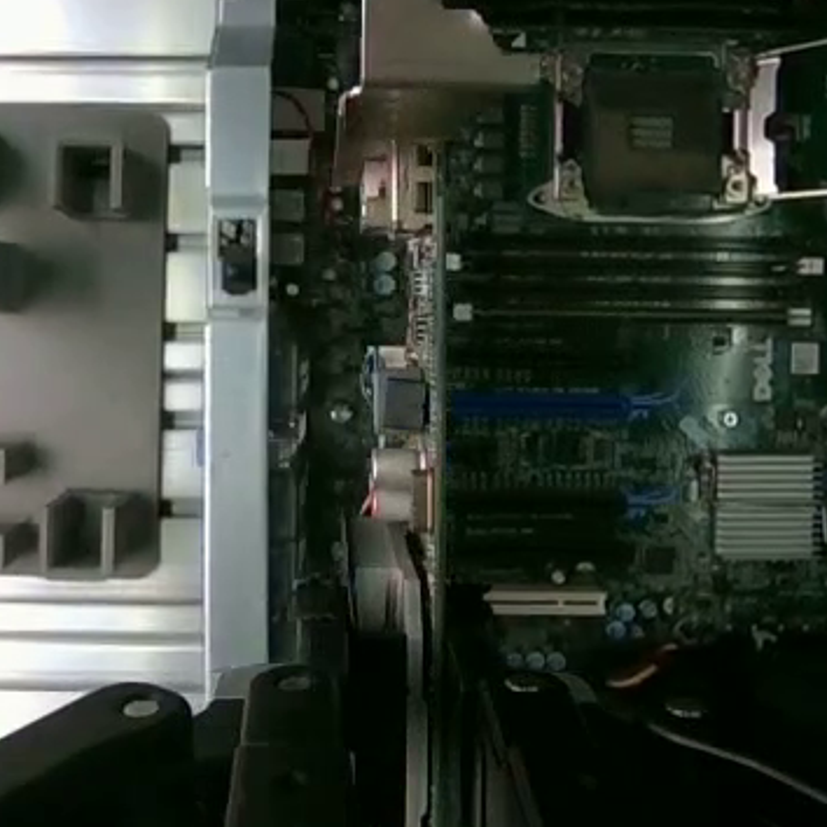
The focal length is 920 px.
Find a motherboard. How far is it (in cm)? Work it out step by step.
Pixel: (704, 381)
Edge pixels: (705, 38), (717, 631)
Apparent size = √((717 - 705)² + (631 - 38)²) = 593 px
Physical size ≈ 24.9 cm
Distance = focal length × physical size / apparent size = 920 × 24.9 / 593 = 38.6 cm
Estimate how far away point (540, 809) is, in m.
0.08
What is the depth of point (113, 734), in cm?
9.5
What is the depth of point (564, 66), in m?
0.38
